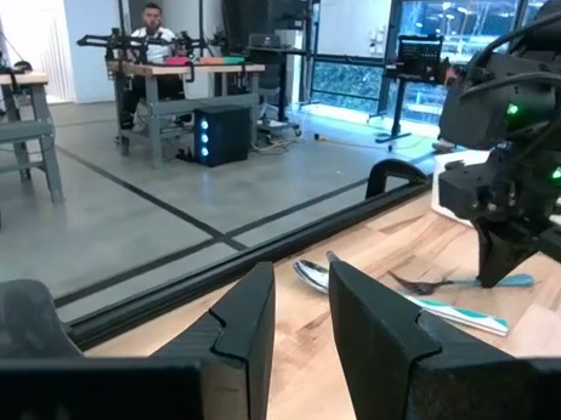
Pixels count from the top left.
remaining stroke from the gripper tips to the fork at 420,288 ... 10.5 inches
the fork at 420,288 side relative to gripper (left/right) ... right
